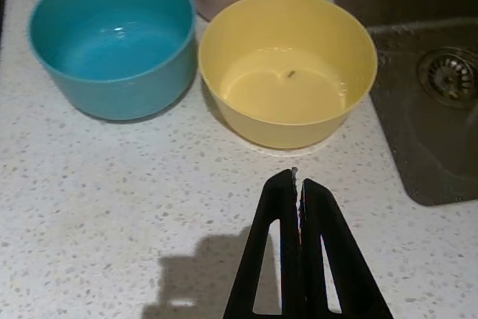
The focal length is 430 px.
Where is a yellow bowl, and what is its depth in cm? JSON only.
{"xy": [287, 69], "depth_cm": 34.5}
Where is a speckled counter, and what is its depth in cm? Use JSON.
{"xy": [93, 226], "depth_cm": 28.8}
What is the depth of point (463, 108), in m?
0.335
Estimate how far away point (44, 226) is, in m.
0.287
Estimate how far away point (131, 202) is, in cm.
29.7
